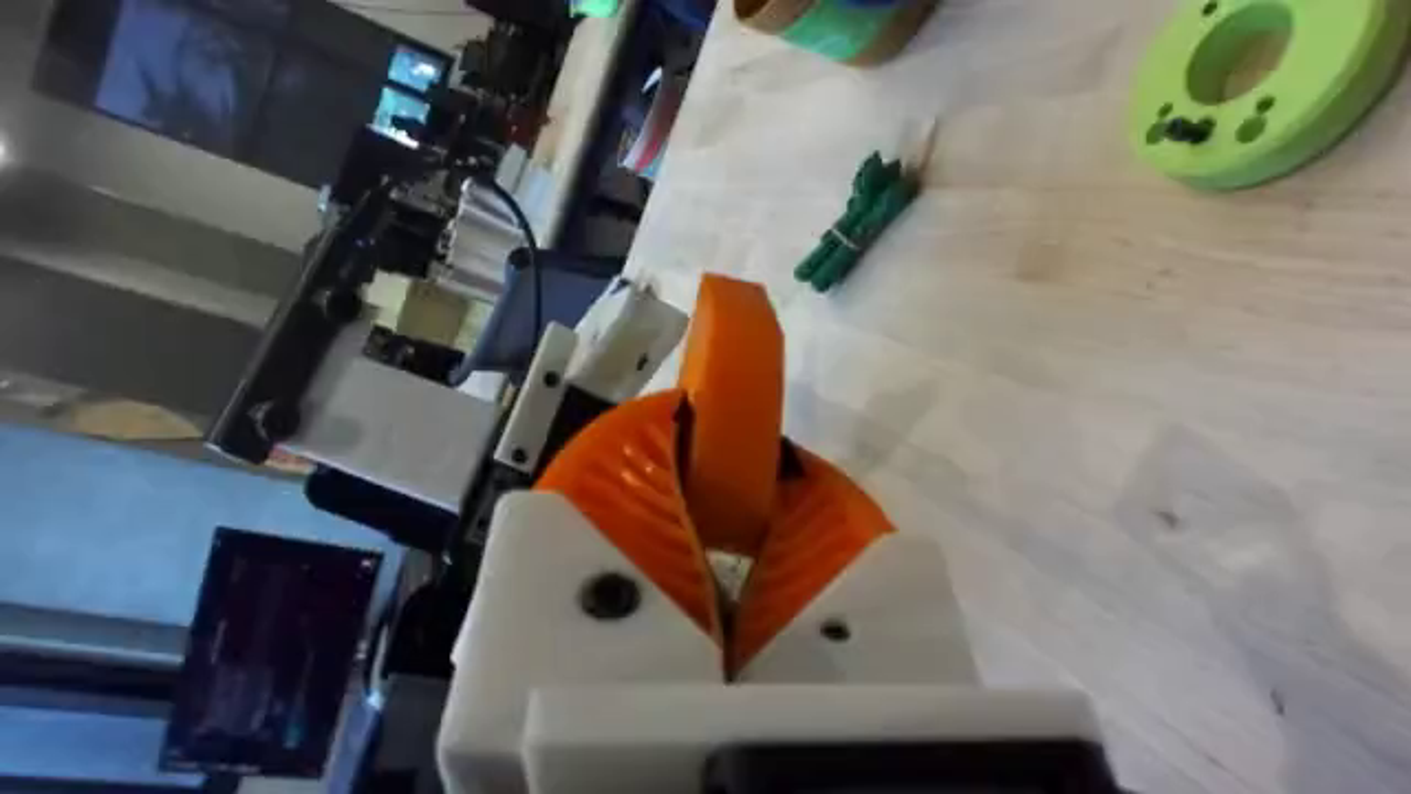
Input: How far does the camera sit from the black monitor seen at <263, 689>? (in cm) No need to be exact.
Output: Maybe 198 cm.
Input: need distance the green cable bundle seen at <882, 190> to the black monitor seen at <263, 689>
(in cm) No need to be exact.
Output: About 212 cm, straight-line.
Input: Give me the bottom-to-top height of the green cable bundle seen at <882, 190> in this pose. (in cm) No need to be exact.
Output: It stands 3 cm high.
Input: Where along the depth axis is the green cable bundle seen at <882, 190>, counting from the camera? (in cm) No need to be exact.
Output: About 48 cm from the camera.
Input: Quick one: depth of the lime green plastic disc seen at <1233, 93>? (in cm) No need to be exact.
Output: About 30 cm.
